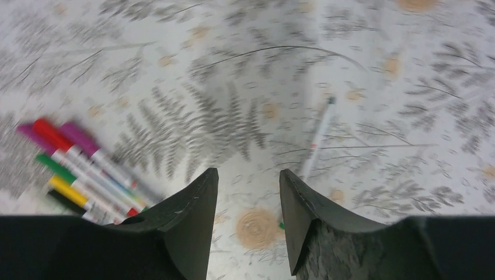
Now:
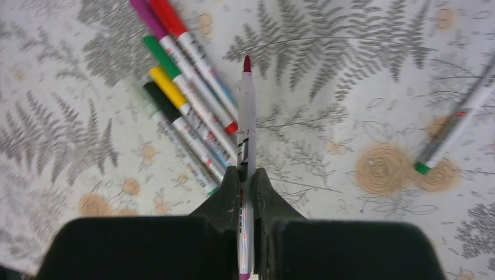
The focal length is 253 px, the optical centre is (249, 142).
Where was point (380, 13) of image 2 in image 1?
[222, 112]
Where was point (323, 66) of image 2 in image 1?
[189, 157]
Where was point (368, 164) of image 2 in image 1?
[245, 226]
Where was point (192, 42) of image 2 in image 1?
[81, 153]
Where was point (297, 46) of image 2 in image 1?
[166, 145]
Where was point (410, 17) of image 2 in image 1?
[245, 112]
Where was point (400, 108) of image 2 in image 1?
[257, 180]
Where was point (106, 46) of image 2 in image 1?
[5, 165]
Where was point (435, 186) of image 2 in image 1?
hidden
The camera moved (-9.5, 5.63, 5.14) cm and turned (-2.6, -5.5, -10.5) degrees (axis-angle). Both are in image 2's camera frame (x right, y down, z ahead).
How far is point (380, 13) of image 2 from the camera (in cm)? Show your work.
Match in image 1: (222, 112)
Lens distortion: small
Without the rotation = (222, 112) rotated by (2.6, 5.5, 10.5) degrees = (253, 98)
Disparity in x = 253 - 380 = -127 px
Pixels from centre = 253 - 249 = 4 px
Depth = (focal length × move right - pixels from centre × move ahead) / disparity = (253 × (-9.5) - 4 × 5.14) / (-127) = (-2403.5 - 20.56) / (-127) = -2424.06 / (-127) = 19.1 cm
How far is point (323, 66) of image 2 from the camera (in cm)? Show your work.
Match in image 1: (189, 157)
Lens distortion: small
Without the rotation = (189, 157) rotated by (2.6, 5.5, 10.5) degrees = (213, 137)
Disparity in x = 213 - 323 = -110 px
Pixels from centre = 213 - 249 = -36 px
Depth = (focal length × move right - pixels from centre × move ahead) / disparity = (253 × (-9.5) - (-36) × 5.14) / (-110) = (-2403.5 - (-185.04)) / (-110) = -2218.46 / (-110) = 20.2 cm
